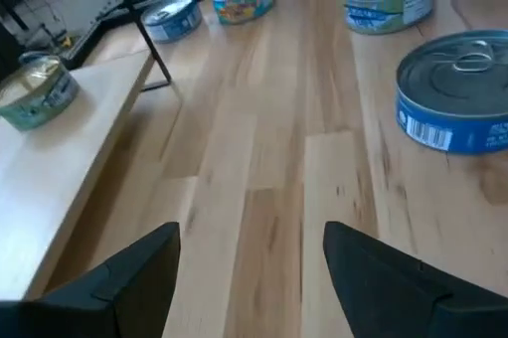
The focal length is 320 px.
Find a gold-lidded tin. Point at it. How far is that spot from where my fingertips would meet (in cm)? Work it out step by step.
Where the fingertips would meet: pixel (256, 238), depth ≈ 11.0 cm
Gold-lidded tin: pixel (36, 92), depth ≈ 31.8 cm
Forward = object depth − fingertip depth = 31.8 − 11.0 = 20.8 cm
Right of the fingertips ≈ -20.0 cm
Down from the fingertips ≈ -10.8 cm
Straight-line distance = √(forward² + right² + down²) = √(20.8² + (-20.0)² + (-10.8)²) = 30.8 cm
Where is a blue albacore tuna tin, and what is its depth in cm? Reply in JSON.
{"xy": [470, 75], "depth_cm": 19.8}
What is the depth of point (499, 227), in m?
0.168
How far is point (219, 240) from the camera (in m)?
0.224
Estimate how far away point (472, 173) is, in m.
0.191
